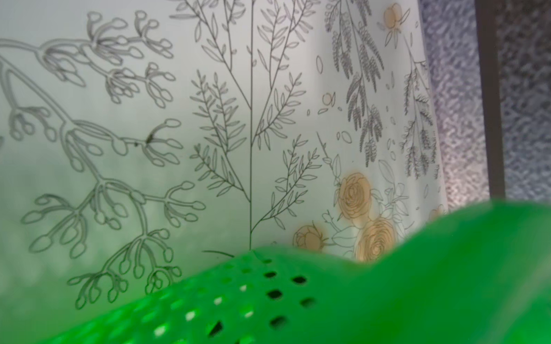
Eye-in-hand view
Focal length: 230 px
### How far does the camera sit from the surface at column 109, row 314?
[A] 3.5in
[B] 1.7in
A

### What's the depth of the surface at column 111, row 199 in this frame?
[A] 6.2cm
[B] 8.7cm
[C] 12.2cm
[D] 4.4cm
B

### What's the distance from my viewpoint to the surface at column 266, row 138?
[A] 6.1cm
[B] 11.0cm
B

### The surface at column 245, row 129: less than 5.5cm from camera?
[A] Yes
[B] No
B

